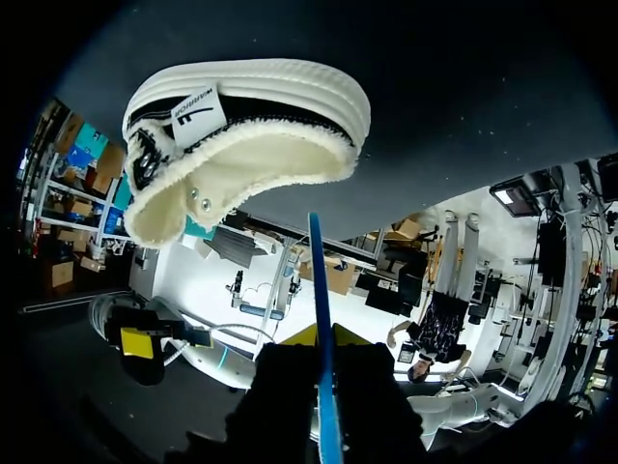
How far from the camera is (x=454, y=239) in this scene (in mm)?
1629

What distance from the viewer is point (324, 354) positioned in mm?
83

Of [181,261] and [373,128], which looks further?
[181,261]

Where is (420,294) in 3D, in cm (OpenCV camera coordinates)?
(115.0, 55.7, 215.0)

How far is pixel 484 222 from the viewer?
5.092ft

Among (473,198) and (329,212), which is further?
(473,198)

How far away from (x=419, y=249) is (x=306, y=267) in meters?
1.54

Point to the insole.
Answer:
[319, 320]

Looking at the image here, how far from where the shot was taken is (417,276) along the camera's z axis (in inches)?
84.49

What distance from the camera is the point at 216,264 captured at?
10.712 ft

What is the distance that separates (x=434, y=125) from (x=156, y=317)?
1.232 feet

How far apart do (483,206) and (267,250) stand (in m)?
2.94

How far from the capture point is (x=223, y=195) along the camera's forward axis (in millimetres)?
149

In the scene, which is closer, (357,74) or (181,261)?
(357,74)

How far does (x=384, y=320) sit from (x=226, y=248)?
2.95 meters

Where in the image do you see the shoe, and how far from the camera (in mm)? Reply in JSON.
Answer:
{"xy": [246, 135], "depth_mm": 84}

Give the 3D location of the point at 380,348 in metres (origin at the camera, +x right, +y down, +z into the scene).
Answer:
(0.024, 0.042, 0.074)

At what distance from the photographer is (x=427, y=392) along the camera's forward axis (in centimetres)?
316.0

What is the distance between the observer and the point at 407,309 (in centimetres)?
234.5
